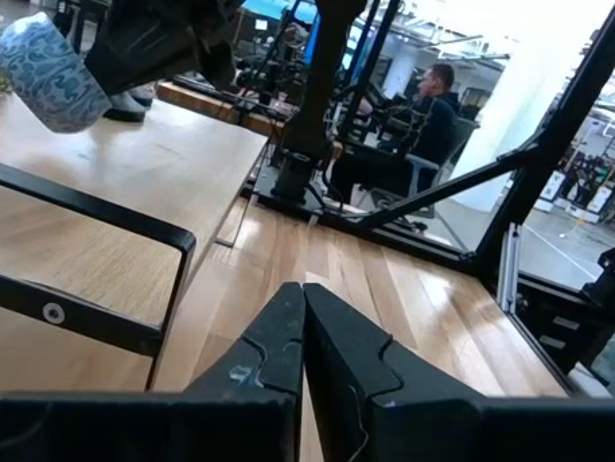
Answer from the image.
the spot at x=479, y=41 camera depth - 151.4 inches
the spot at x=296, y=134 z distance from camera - 28.0 inches
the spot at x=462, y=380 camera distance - 18.5 inches
